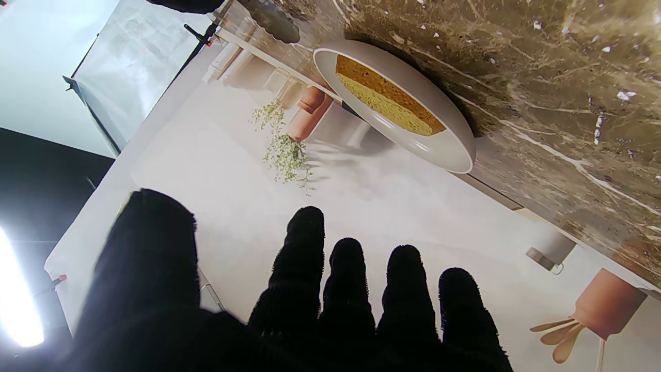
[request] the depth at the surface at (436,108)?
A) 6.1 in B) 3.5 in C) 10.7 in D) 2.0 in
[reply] C) 10.7 in
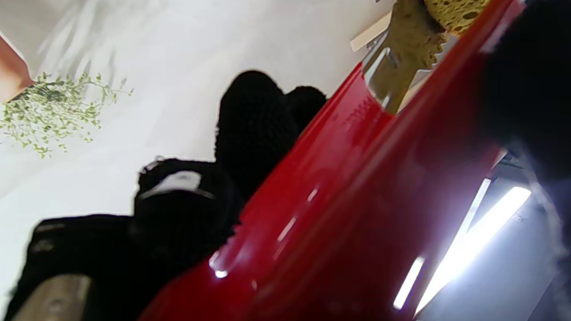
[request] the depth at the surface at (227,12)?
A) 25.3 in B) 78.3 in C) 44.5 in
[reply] A) 25.3 in
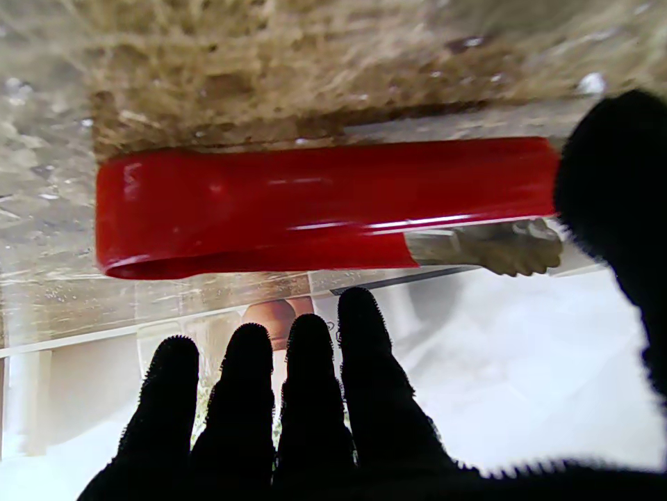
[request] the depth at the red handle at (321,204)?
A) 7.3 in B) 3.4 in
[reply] B) 3.4 in
